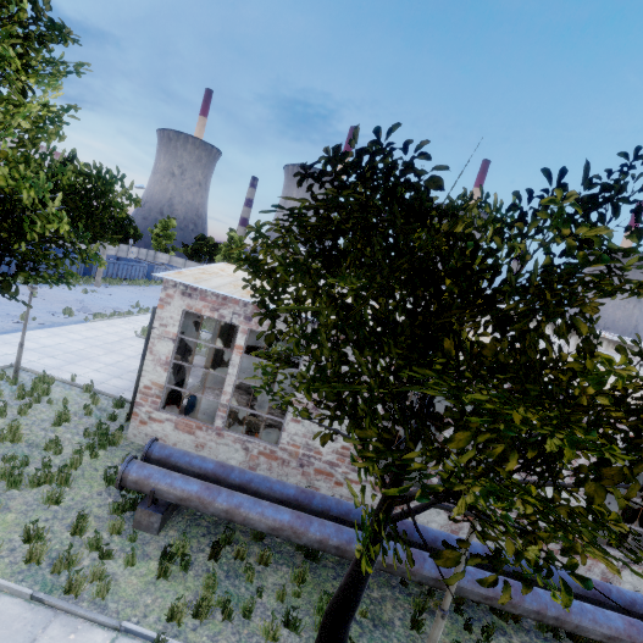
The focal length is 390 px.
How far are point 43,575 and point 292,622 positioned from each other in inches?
172

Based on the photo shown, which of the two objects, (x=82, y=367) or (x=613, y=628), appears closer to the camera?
(x=613, y=628)

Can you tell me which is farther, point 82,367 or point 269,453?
point 82,367

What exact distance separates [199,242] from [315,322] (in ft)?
213

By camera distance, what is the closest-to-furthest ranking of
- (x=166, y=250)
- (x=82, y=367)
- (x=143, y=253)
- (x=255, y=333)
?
(x=82, y=367) < (x=255, y=333) < (x=143, y=253) < (x=166, y=250)

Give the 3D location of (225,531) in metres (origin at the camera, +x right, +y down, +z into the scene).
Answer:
(-2.14, 4.62, 8.42)

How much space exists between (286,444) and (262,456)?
2.58ft

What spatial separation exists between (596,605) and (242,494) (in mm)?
8113

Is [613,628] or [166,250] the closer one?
[613,628]

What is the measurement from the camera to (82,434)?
10842 millimetres

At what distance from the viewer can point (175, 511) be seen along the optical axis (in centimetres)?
890

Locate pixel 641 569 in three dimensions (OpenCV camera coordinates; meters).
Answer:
(8.68, 6.77, 11.13)

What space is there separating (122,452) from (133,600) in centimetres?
497

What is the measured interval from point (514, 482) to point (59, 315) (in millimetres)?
25848

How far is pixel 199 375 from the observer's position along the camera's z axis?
19.2m

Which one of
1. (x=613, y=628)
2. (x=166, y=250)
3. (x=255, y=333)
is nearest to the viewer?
(x=613, y=628)

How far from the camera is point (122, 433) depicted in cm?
1097

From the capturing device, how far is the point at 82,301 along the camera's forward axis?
2783cm

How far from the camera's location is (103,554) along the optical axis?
6980mm

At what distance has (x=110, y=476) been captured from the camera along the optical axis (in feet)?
29.5

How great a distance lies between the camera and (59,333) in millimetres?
19164

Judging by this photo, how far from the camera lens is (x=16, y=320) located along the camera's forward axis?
19233 mm

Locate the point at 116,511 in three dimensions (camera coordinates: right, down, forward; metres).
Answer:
(-4.49, 4.16, 8.21)
